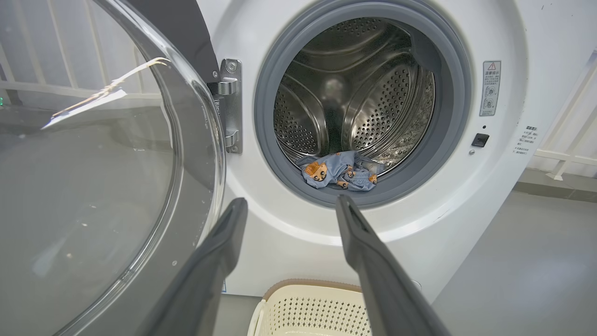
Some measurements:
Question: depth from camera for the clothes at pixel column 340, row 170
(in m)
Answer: 0.438 m

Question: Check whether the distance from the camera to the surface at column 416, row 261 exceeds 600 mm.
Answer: no

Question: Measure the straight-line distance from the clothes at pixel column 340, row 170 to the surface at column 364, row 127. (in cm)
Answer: 26.2 cm

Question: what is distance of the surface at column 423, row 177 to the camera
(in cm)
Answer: 37.4 cm

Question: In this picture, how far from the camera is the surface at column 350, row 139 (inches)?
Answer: 26.3 in

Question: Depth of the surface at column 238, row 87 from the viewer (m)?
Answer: 0.302 m

